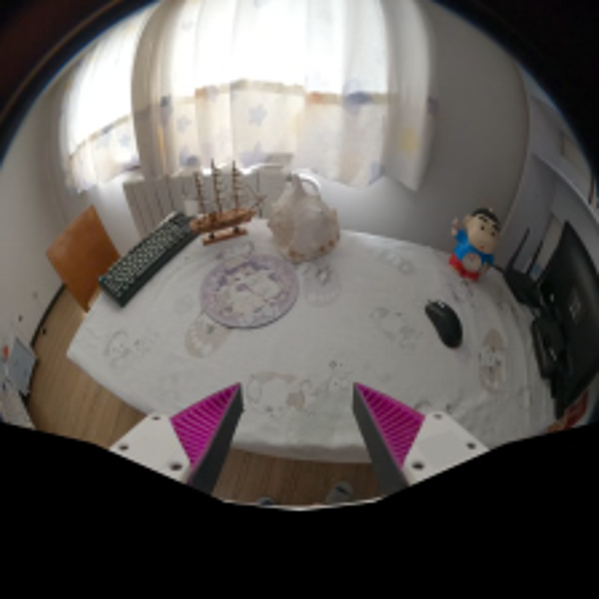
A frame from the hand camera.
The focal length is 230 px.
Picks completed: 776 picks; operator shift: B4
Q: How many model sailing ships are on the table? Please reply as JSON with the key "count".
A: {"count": 1}
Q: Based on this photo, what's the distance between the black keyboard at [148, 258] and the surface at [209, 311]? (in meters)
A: 0.253
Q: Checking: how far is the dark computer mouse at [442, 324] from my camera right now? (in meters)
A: 0.448
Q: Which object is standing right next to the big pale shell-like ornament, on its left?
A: The wooden model ship
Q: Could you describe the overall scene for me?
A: A table covered with a pale patterned cloth stands in a bright room near a curtained window. Various things are set out on it, including a model ship, a large shell-like ornament, a cartoon figure and some computer gear. Two gripper fingers with magenta ridged parts reach in from the bottom.
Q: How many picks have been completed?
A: 776 picks
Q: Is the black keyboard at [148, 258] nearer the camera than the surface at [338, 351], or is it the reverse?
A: surface at [338, 351]
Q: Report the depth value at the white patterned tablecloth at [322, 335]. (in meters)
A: 0.448
